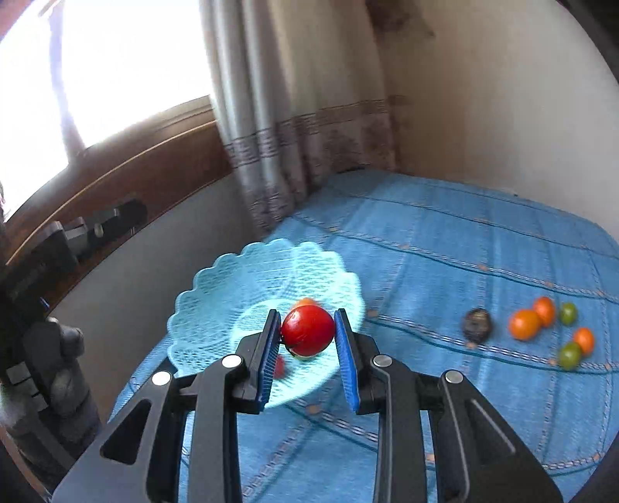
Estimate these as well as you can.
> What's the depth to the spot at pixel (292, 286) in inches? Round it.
12 inches
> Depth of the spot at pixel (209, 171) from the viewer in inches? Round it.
16 inches
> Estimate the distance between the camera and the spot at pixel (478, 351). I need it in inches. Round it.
8 inches
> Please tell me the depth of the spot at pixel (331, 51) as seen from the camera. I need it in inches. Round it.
17 inches
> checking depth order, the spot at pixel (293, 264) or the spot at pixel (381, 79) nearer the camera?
the spot at pixel (293, 264)
